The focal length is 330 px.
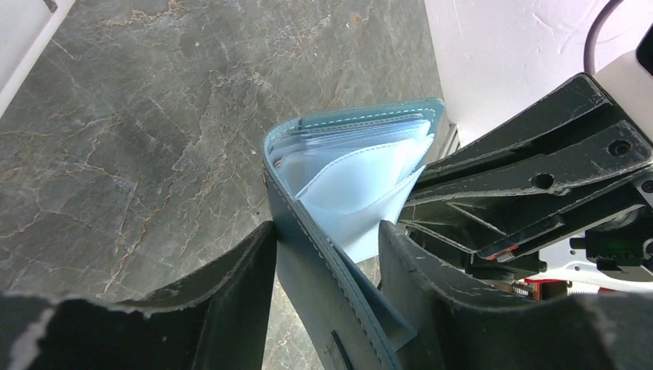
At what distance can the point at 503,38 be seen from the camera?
0.551m

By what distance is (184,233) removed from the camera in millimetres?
190

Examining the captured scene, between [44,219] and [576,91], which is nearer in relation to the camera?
[44,219]

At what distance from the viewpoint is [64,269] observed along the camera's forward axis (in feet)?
0.470

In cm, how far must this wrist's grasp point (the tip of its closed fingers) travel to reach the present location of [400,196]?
4.1

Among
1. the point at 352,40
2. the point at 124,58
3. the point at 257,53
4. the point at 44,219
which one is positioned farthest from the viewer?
the point at 352,40

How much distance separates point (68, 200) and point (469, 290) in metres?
0.164

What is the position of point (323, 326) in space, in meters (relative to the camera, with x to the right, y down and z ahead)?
(-0.003, 0.052, 0.124)

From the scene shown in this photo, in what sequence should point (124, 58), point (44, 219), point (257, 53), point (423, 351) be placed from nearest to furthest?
point (423, 351)
point (44, 219)
point (124, 58)
point (257, 53)

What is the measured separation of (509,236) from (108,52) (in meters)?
0.233

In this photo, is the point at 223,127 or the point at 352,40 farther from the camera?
the point at 352,40

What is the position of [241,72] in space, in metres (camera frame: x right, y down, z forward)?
(-0.062, -0.077, 0.226)

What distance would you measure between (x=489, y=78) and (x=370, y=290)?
61.1 centimetres

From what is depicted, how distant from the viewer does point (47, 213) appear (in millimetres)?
139

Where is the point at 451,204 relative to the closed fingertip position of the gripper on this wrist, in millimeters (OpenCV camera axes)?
(67, -8, 32)

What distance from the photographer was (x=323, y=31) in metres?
0.304

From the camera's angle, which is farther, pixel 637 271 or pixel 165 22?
pixel 637 271

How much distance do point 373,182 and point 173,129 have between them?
11.6 cm

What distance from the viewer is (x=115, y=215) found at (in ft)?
0.525

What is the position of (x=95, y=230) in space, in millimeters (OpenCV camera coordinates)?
(-110, 21, 153)

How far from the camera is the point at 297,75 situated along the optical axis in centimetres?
27.4

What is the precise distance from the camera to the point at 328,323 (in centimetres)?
11.7

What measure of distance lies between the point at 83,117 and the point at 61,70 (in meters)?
0.021

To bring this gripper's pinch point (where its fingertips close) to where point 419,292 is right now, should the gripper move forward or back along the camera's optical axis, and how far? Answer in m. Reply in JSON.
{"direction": "back", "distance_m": 0.067}

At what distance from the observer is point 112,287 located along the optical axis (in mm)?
159

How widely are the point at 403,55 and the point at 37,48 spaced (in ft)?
1.389

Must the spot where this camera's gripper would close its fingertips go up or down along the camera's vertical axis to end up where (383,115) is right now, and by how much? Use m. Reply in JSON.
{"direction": "up", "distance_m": 0.051}
